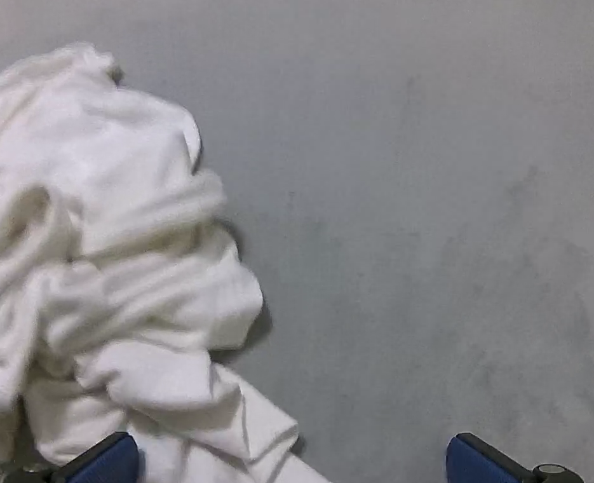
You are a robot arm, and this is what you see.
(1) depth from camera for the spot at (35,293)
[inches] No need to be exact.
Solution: ~6 in
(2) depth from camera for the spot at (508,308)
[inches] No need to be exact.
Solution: ~7 in
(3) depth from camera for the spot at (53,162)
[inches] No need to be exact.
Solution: ~8 in
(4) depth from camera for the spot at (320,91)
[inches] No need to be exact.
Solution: ~11 in
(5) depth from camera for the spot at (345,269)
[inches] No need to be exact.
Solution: ~8 in
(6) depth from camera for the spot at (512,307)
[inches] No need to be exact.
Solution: ~7 in
